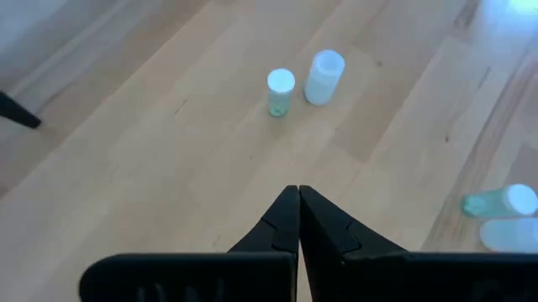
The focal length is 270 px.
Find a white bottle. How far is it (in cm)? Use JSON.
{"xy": [328, 66], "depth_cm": 27.1}
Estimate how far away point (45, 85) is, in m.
0.317
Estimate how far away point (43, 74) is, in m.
0.321
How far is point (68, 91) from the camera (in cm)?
31.6
